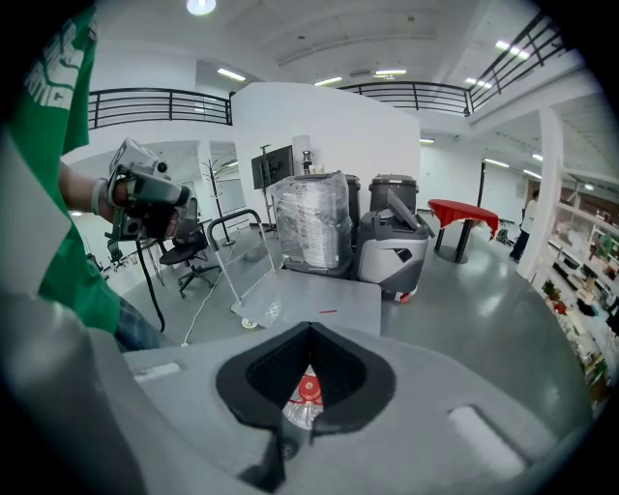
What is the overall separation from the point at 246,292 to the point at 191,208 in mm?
1392

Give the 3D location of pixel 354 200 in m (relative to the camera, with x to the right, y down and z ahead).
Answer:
(0.595, -0.658, 1.852)

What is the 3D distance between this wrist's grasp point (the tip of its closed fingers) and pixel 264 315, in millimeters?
1013

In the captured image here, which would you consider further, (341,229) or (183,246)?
(183,246)

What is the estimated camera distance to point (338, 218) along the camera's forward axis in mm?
1226

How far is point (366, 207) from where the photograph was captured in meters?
2.481

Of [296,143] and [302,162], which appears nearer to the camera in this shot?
[296,143]

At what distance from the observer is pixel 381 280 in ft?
3.767

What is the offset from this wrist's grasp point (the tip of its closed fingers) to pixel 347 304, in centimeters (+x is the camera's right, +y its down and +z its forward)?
(28.3, 34.1, 90.7)

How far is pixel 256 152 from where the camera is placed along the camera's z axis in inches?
114.98

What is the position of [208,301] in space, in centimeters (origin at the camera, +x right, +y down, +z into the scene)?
(-111.4, 56.3, 138.0)

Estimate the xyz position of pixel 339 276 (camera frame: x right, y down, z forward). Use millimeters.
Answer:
(287, 248, 1367)

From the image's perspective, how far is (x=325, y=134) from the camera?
7.203 ft

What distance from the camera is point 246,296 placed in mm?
1134

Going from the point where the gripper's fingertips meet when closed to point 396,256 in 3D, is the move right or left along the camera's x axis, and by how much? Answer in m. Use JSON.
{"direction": "right", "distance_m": 0.656}

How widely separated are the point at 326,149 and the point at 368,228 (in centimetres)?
206.1

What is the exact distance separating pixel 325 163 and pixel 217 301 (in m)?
2.696

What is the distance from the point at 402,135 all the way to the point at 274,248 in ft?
9.262

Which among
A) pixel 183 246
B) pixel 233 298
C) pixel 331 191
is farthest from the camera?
pixel 183 246

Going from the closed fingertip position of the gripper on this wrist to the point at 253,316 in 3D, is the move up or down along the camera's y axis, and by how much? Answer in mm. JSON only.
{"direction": "down", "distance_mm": 428}

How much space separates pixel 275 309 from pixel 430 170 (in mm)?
5525

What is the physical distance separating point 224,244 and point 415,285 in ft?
10.725

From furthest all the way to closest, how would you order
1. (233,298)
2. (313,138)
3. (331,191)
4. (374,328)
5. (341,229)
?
1. (313,138)
2. (233,298)
3. (341,229)
4. (331,191)
5. (374,328)

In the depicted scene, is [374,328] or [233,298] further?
[233,298]

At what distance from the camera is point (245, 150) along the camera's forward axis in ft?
9.946

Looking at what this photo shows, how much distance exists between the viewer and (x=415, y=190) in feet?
4.602

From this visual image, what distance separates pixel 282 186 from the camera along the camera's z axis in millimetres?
1235
